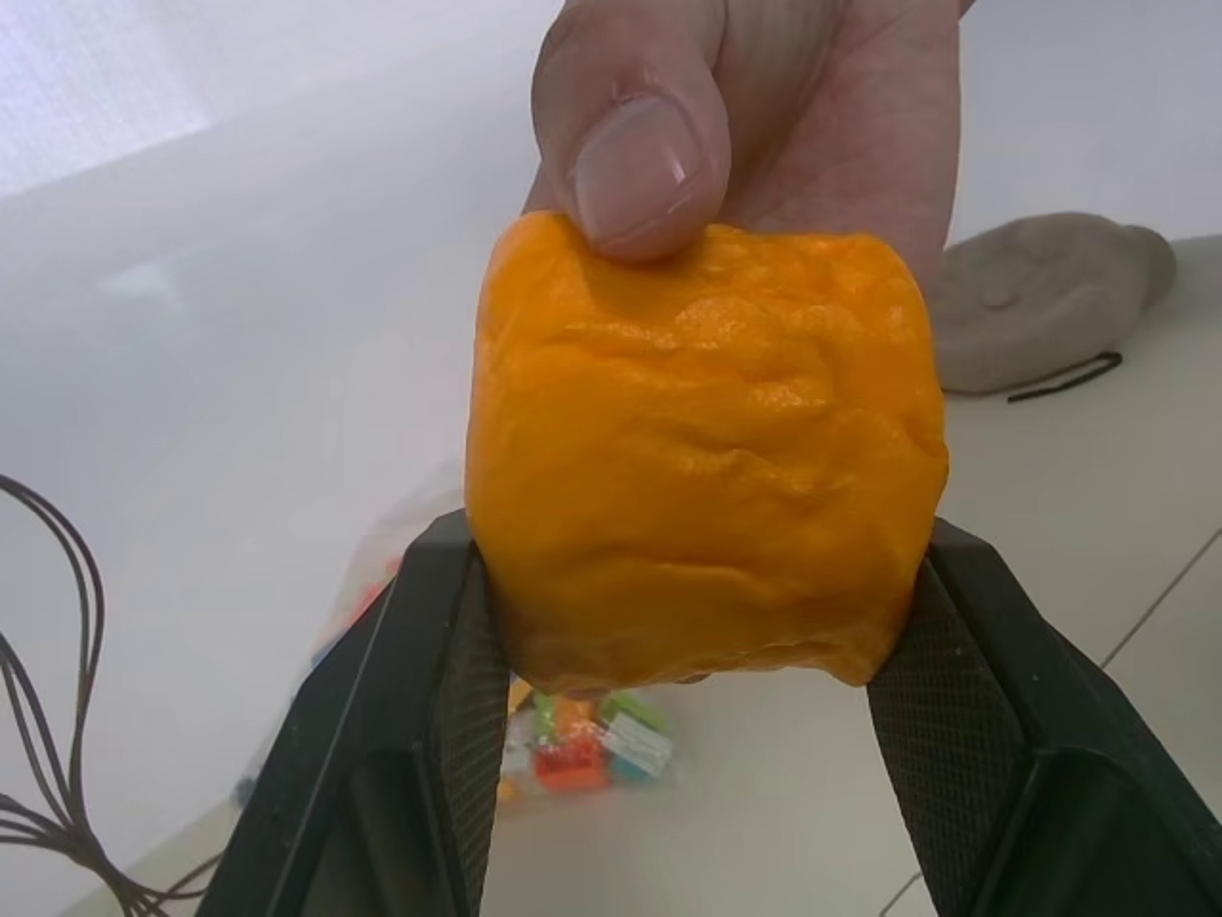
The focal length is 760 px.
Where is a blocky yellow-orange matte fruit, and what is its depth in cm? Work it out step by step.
Pixel: (707, 453)
Edges: (468, 447), (944, 479)
Size in pixels = √((944 − 468)² + (479 − 447)²) = 477 px
Actual size ≈ 5.1 cm
Depth = focal length × actual size ÷ size in pixels = 760 × 5.1 ÷ 477 = 8.1 cm
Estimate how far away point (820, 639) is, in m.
0.082
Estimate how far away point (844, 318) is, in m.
0.081
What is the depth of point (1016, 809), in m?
0.063
